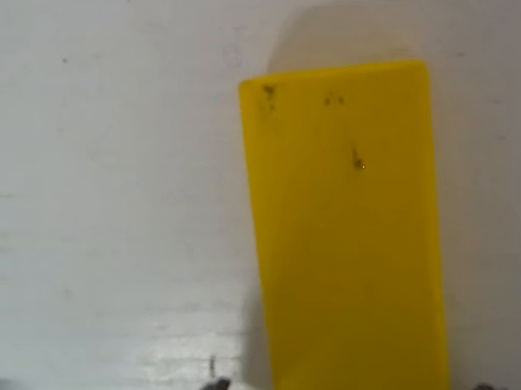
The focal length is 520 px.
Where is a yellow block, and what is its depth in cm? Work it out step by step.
Pixel: (341, 166)
Opposite edges: (268, 335), (443, 322)
Span in pixels = √((443 − 268)² + (335 − 322)²) = 175 px
Physical span ≈ 2.7 cm
Depth = focal length × physical span / span in pixels = 520 × 2.7 / 175 = 8.0 cm
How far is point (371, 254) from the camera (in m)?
0.08
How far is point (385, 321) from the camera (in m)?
0.08
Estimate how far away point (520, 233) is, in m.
0.09
